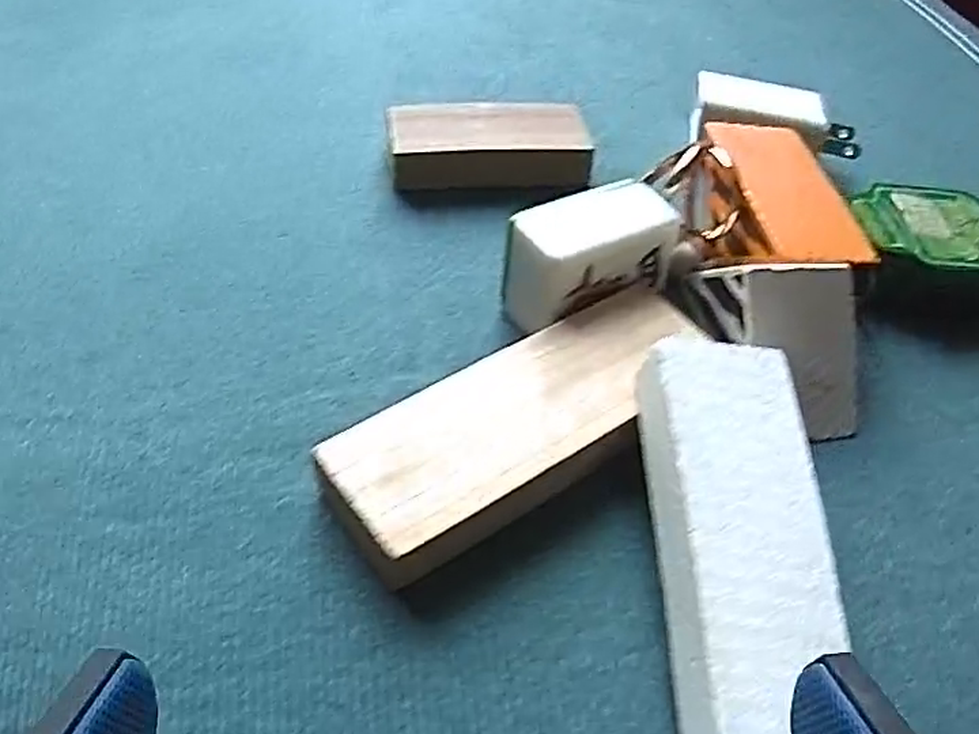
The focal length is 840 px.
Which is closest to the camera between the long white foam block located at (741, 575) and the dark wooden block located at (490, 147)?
The long white foam block.
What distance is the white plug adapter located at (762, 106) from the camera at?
24.3 cm.
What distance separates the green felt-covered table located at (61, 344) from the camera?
19.2 cm.
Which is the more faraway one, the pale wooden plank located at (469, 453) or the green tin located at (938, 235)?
The green tin.
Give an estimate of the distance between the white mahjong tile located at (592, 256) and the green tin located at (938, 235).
11.5 cm.
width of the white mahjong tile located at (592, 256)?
2.4 cm.
